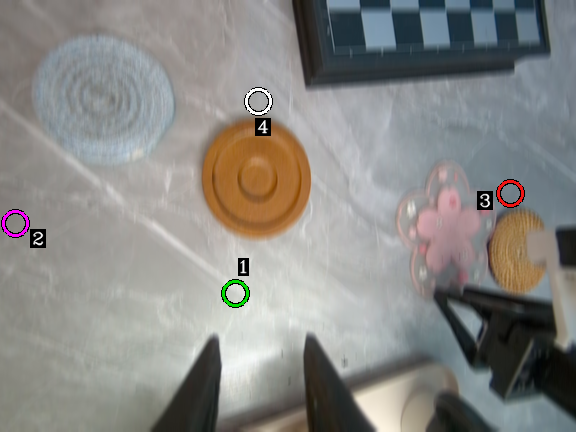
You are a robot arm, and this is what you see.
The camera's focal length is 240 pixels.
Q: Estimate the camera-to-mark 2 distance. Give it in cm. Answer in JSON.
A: {"estimate_cm": 17.4}
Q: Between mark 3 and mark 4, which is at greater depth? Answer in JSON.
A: {"estimate": "mark 3"}
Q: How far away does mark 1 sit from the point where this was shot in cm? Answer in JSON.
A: {"estimate_cm": 23.8}
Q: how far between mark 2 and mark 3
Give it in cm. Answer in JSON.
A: {"estimate_cm": 56.3}
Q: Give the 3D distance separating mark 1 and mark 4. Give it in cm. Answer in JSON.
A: {"estimate_cm": 18.4}
